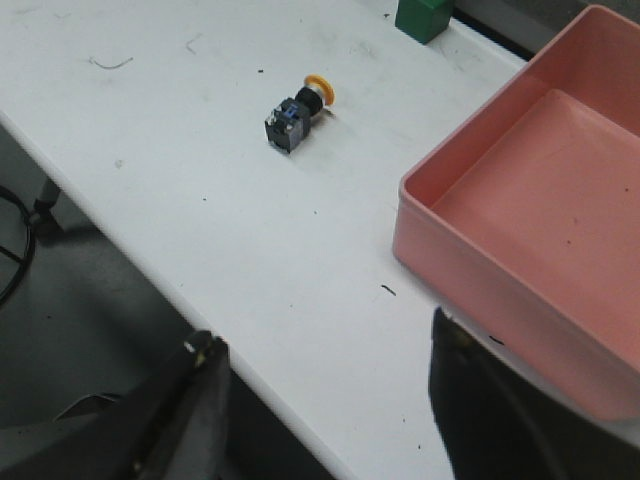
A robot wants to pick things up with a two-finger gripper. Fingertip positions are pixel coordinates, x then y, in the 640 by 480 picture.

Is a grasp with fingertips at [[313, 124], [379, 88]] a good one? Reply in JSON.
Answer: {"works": false, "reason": "finger_hits_object"}

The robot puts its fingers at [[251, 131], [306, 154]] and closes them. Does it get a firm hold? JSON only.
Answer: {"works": true}

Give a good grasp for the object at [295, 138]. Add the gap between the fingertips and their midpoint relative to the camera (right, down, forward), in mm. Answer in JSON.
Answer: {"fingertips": [[263, 140], [338, 108]], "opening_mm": 90, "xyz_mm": [-16, -109, 513]}

